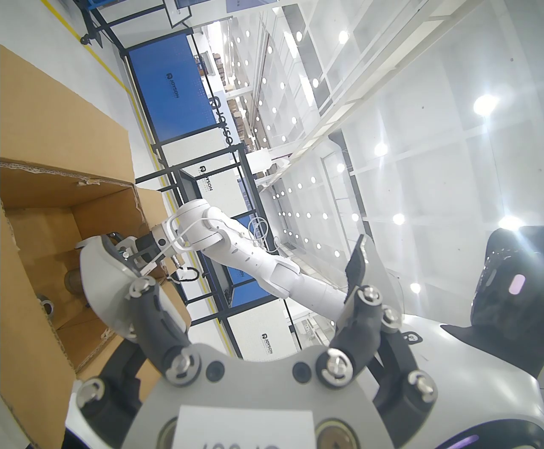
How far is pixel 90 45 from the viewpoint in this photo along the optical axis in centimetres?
197.3

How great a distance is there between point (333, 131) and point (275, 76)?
2.089m

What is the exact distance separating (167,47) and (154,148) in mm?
1551

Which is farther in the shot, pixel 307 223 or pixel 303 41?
pixel 307 223

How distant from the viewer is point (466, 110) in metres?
2.592

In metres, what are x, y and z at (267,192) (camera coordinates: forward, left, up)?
(6.412, -0.235, 1.118)

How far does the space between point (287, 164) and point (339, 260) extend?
126.58 inches

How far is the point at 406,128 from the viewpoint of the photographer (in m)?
3.561

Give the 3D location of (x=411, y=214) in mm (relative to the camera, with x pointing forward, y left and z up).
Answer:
(3991, -3056, 271)

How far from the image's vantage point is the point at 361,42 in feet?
10.685

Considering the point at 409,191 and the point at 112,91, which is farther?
the point at 409,191

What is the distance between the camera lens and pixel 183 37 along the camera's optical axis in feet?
9.611

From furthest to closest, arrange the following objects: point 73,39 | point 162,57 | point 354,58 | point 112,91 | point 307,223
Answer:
point 307,223, point 354,58, point 162,57, point 112,91, point 73,39

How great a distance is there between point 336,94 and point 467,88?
89.47 inches

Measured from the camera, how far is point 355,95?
12.657 ft

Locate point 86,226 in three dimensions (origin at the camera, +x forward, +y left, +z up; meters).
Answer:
(0.452, 0.401, 0.003)

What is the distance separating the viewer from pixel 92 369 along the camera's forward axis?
210mm

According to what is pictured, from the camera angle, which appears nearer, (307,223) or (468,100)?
(468,100)

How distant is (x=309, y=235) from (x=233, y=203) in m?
4.041

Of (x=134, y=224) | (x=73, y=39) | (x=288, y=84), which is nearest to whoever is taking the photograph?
(x=134, y=224)

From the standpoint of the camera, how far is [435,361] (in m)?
0.278

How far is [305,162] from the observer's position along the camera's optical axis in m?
5.957

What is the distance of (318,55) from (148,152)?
12.190ft
